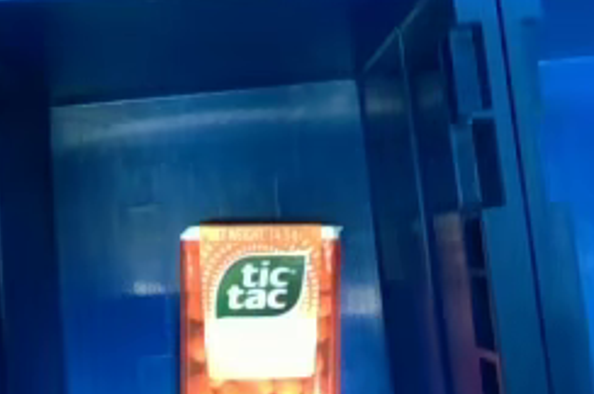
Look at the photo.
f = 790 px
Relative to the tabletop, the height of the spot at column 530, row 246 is 82 mm.
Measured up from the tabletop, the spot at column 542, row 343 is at 82 mm.
